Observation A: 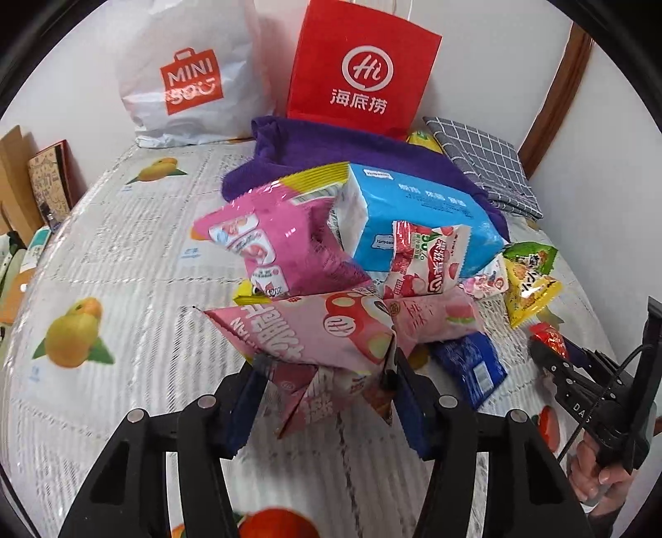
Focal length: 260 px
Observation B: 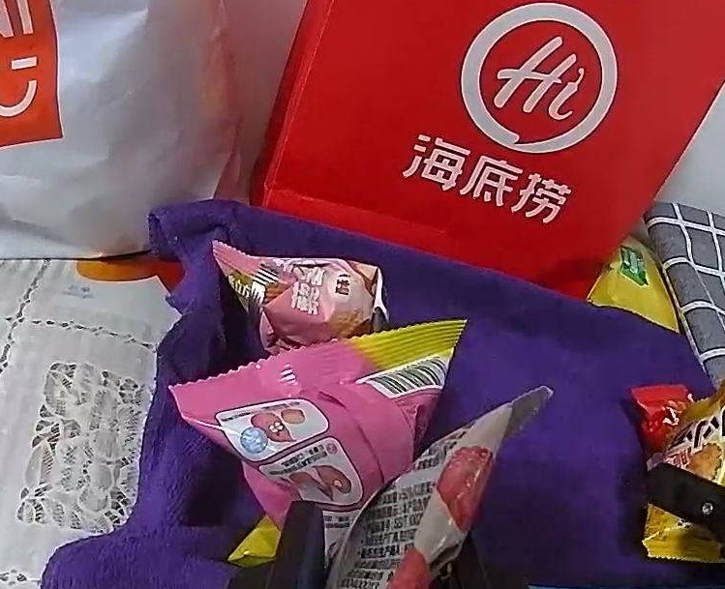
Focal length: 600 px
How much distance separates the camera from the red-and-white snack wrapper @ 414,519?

8.6 centimeters

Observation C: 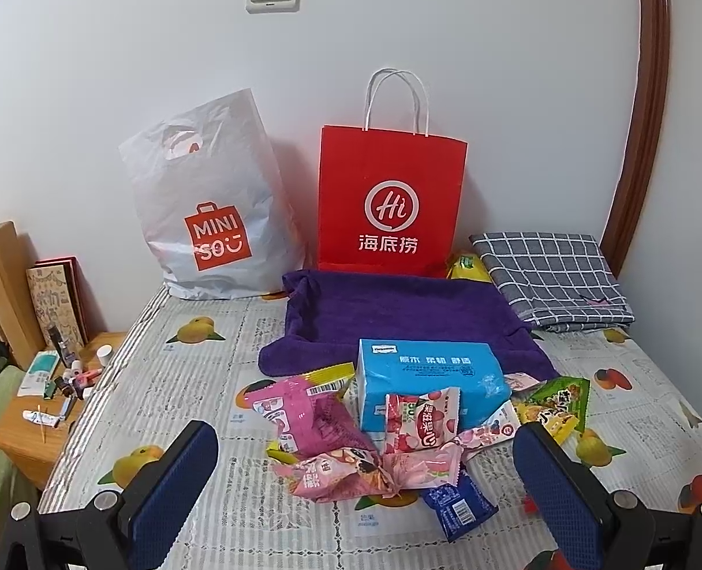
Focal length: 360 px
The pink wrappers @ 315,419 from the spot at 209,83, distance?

56.9 centimeters

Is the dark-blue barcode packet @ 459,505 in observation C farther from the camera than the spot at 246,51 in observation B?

no

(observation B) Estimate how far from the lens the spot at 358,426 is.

17.1 centimeters

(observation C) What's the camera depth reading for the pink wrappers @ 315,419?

28.3 centimeters

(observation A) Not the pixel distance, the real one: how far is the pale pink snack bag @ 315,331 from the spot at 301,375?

1.7 centimeters

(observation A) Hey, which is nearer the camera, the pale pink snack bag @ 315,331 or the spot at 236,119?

the pale pink snack bag @ 315,331

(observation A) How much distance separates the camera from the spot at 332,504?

9.9 centimeters

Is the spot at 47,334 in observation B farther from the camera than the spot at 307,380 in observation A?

yes

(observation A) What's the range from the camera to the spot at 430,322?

15.6 centimeters

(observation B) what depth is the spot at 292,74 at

30.2 centimeters

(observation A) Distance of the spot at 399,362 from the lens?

9.4 centimeters

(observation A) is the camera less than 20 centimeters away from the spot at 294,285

yes

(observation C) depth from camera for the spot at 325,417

29.8 centimeters

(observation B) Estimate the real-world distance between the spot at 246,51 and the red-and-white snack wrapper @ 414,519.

34.0 centimeters

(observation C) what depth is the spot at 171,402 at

35.0 centimeters

